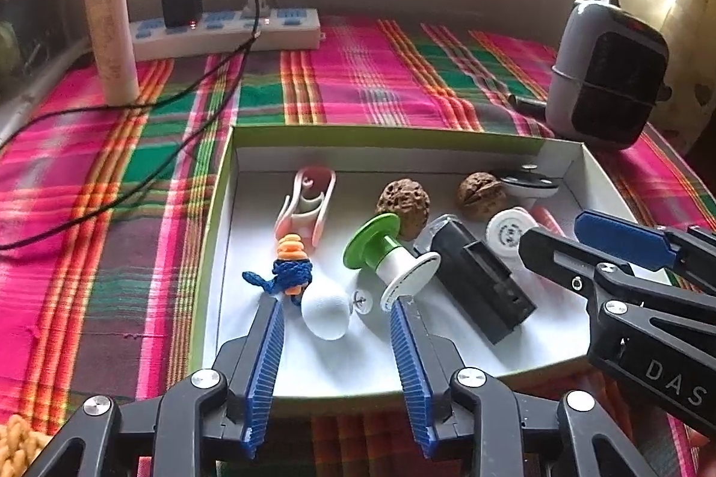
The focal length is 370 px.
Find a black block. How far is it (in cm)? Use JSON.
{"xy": [481, 278], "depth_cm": 15.8}
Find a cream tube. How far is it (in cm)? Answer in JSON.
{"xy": [108, 21], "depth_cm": 22.4}
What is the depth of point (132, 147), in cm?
23.7
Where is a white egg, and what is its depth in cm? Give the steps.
Position in the image: (326, 314)
Endpoints: (320, 338), (331, 279)
Apparent size = sqrt((331 - 320)**2 + (338 - 279)**2) = 60 px
Physical size ~ 2.5 cm
Depth = focal length * physical size / apparent size = 370 * 2.5 / 60 = 15.4 cm
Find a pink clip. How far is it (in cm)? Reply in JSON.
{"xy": [307, 203], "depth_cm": 19.0}
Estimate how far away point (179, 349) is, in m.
0.147
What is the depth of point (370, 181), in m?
0.224
